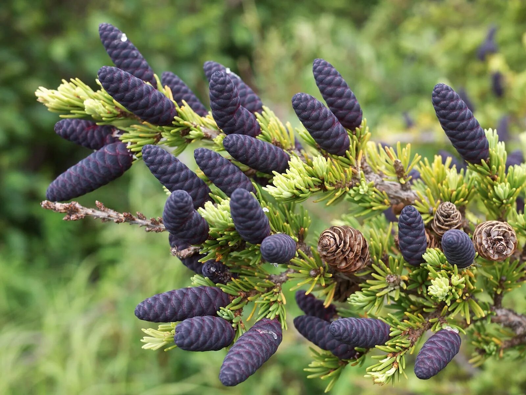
Give me the width of the purple spruce cone at pixel column 91, row 173, please. (Unit: inches) Return JSON.

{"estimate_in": 0.6}

Edge to edge, how wide is the elongated conifer cone at pixel column 182, row 304? (Unit: inches) Return JSON.

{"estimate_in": 0.5}

Estimate the distance that separates the elongated conifer cone at pixel column 182, row 304 and the small brown cone at pixel column 343, row 249. (Unit: inches) Return JSON.

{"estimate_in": 3.1}

Looking at the small brown cone at pixel column 343, row 249, how wide is it? (Unit: inches) Return JSON.

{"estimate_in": 0.8}

